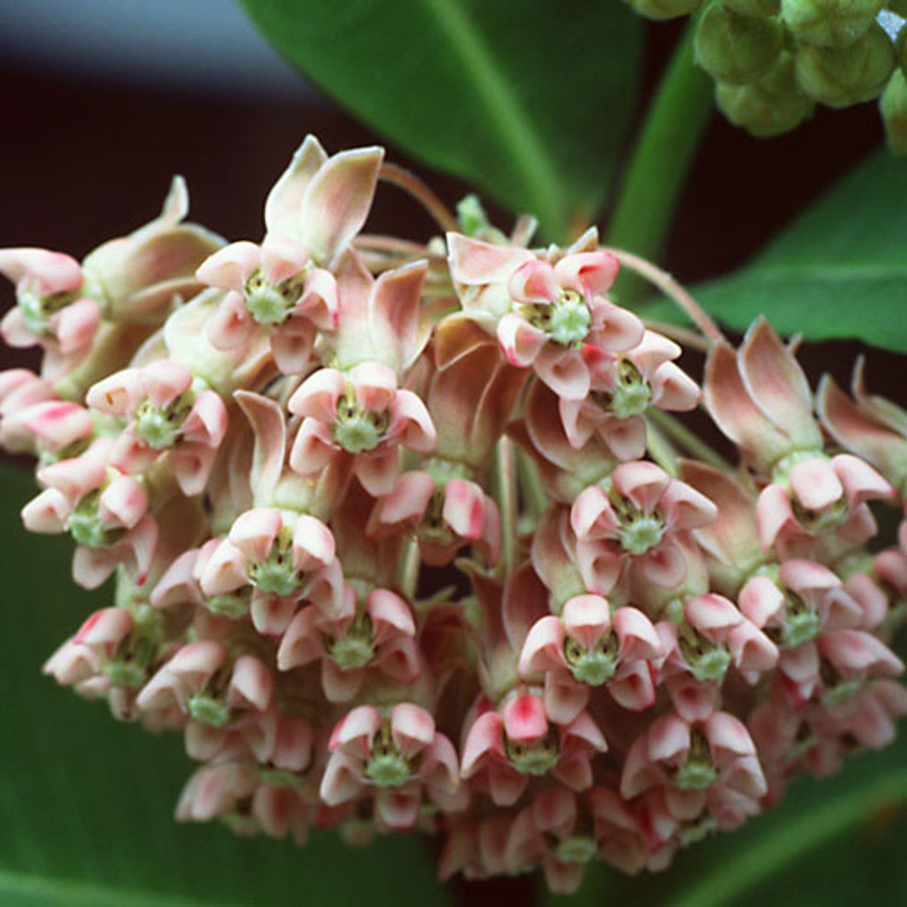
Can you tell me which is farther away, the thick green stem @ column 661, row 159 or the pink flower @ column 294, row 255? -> The thick green stem.
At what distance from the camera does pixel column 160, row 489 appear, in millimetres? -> About 143 mm.
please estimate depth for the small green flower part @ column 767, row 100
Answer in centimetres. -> About 15.1 cm.
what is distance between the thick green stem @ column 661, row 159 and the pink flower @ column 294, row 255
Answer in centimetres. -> About 4.5 cm.
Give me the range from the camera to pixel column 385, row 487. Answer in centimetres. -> About 13.6 cm.
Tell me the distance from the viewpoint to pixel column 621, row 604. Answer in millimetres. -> About 139 mm.
